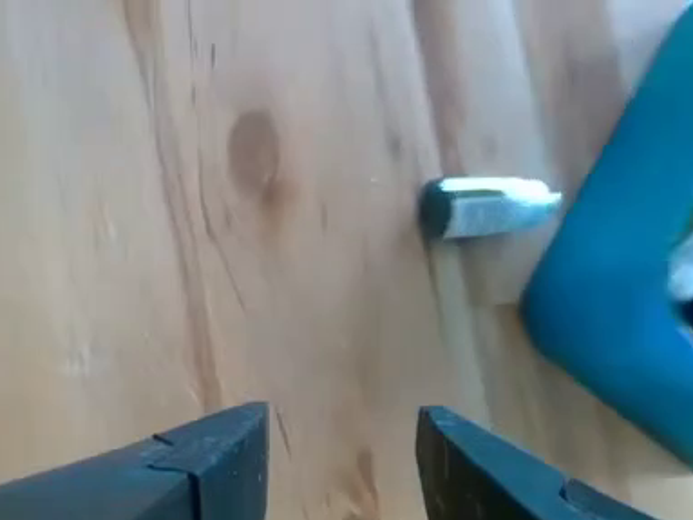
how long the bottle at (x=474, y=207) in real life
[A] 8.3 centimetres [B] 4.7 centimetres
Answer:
B
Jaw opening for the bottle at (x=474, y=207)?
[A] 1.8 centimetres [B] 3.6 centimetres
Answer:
A
